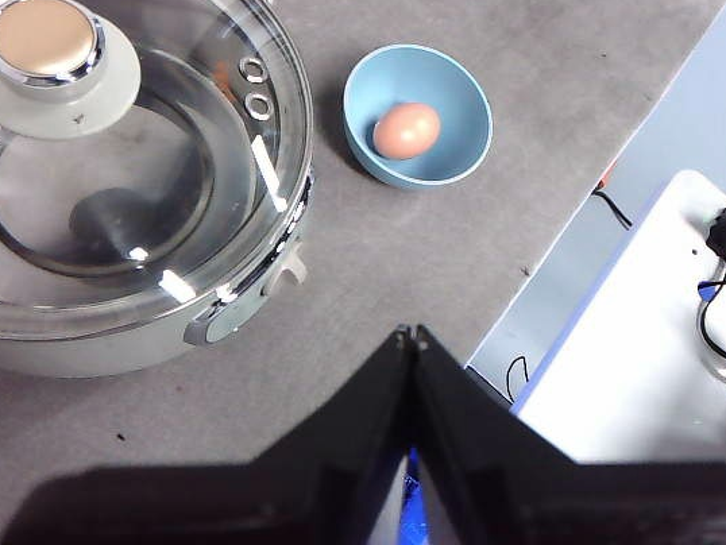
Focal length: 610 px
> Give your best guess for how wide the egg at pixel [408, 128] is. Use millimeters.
roughly 53 mm
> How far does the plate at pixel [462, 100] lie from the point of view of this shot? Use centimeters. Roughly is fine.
roughly 50 cm
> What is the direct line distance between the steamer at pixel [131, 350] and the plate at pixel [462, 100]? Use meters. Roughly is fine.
roughly 0.31 m
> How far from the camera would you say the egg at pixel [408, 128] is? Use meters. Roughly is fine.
roughly 0.48 m
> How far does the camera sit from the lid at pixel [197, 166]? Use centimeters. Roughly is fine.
roughly 40 cm
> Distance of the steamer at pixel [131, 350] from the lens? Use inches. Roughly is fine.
roughly 13 in
